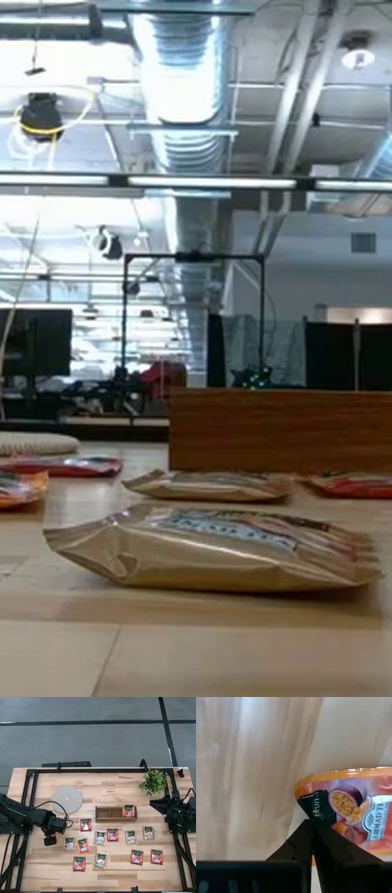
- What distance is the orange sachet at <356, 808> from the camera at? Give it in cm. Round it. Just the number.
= 11
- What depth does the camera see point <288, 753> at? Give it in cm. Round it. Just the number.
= 11
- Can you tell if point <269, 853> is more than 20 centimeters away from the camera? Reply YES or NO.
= NO
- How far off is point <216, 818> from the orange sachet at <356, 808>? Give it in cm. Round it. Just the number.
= 10
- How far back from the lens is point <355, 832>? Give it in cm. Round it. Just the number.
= 12
